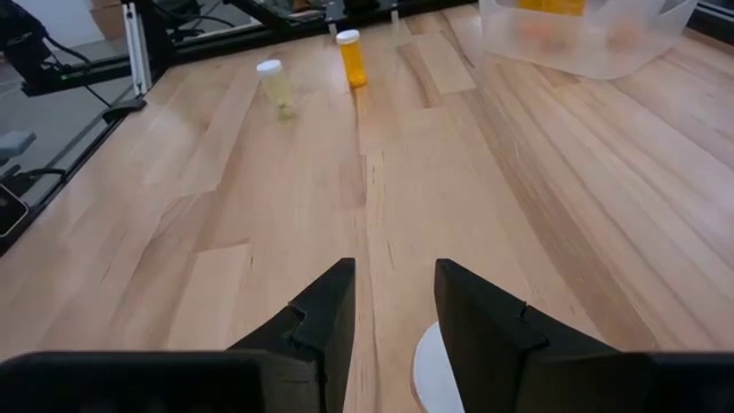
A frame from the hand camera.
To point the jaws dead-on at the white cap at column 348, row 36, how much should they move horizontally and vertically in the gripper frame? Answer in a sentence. The alignment correction needed for the white cap at column 348, row 36 in the end effector's frame is 32mm to the left and 90mm up.
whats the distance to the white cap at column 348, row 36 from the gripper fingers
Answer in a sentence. From the end effector fingertips to the white cap at column 348, row 36 it is 378mm.
